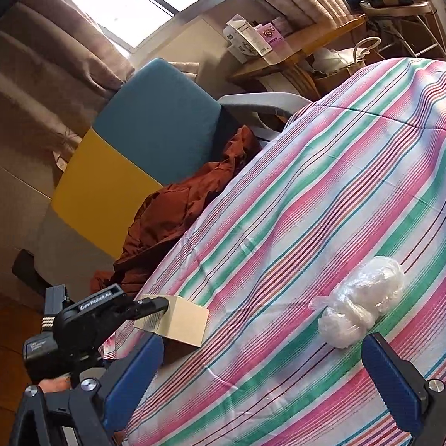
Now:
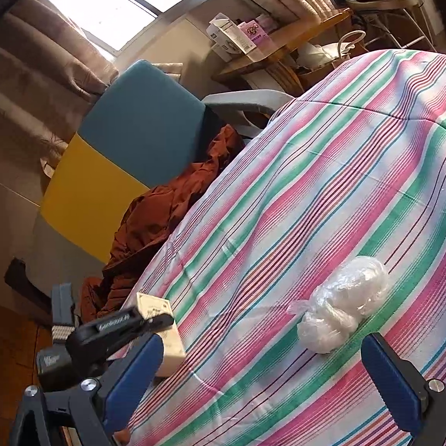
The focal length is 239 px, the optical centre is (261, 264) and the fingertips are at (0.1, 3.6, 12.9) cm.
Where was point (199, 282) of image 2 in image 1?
[216, 278]
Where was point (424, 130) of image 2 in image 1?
[439, 139]
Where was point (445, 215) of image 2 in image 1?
out of view
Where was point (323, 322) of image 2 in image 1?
[344, 317]
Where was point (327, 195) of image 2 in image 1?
[346, 198]
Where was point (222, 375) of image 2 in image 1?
[237, 369]
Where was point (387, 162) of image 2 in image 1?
[403, 168]
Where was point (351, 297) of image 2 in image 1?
[370, 294]
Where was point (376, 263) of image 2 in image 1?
[393, 263]
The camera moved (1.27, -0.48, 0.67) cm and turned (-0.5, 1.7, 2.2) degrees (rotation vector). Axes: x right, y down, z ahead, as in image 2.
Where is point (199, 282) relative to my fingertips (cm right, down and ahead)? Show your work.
Match in image 1: (216, 278)
Lens distortion: too large to triangulate
Depth ≈ 29.5 cm
Right of the camera ≈ -7.9 cm
Down from the camera ≈ 2.4 cm
Offset = (right, down, depth) − fingertips = (-7.9, 2.4, 29.5) − (0.1, 3.6, 12.9) = (-8.0, -1.2, 16.6) cm
Is that point where the fingertips would close? no
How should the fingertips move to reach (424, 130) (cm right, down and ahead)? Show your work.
Match in image 1: (439, 139)
Lens distortion: too large to triangulate
Depth ≈ 17.1 cm
Right of the camera ≈ 16.6 cm
Down from the camera ≈ -13.6 cm
Offset = (right, down, depth) − fingertips = (16.6, -13.6, 17.1) − (0.1, 3.6, 12.9) = (16.5, -17.2, 4.2) cm
Is that point where the fingertips would close? no
